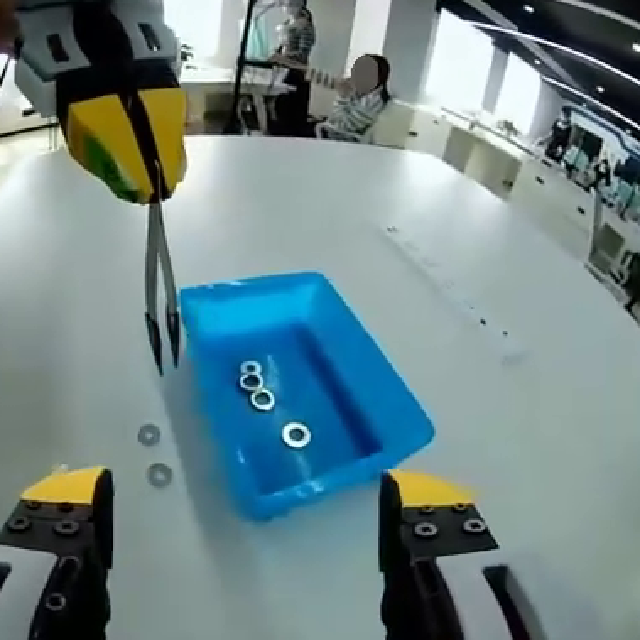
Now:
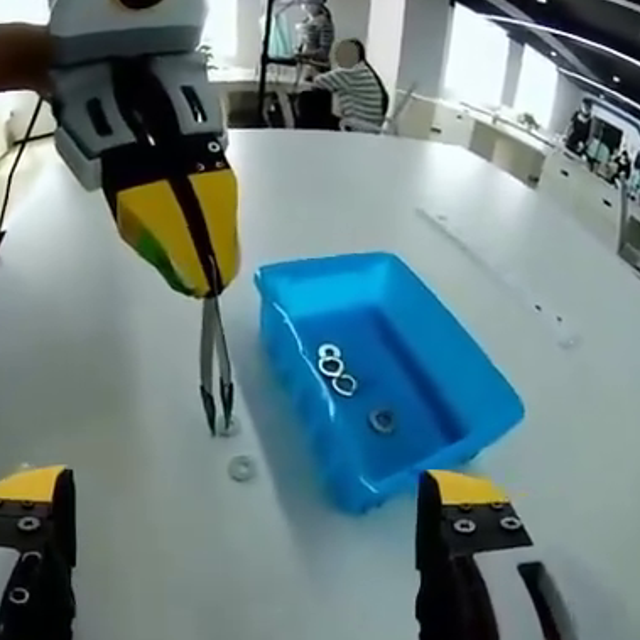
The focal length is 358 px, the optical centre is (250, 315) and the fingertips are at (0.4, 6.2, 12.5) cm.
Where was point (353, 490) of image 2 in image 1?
[260, 501]
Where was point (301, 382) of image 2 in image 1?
[220, 397]
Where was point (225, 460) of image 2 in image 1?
[145, 466]
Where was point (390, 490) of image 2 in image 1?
[297, 501]
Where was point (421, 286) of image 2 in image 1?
[343, 306]
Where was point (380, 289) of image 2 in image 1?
[307, 307]
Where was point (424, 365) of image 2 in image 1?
[344, 382]
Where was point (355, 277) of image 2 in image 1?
[282, 297]
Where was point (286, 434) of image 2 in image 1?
[203, 446]
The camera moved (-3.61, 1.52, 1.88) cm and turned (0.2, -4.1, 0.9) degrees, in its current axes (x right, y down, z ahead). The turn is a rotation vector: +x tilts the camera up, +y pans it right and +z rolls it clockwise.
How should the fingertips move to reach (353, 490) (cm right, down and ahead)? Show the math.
Same point in image 1: (260, 501)
Lens distortion: too large to triangulate
Depth ~ 15.0 cm
Right of the camera ~ 4.9 cm
Down from the camera ~ 8.3 cm
Offset = (right, down, depth) - fingertips = (4.9, 8.3, 15.0) - (0.4, 6.2, 12.5) = (4.5, 2.1, 2.5) cm
Between the fingers? no
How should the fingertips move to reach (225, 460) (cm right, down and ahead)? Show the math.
Same point in image 1: (145, 466)
Lens distortion: too large to triangulate
Depth ~ 19.4 cm
Right of the camera ~ -1.4 cm
Down from the camera ~ 8.4 cm
Offset = (right, down, depth) - fingertips = (-1.4, 8.4, 19.4) - (0.4, 6.2, 12.5) = (-1.8, 2.2, 6.9) cm
Between the fingers? no
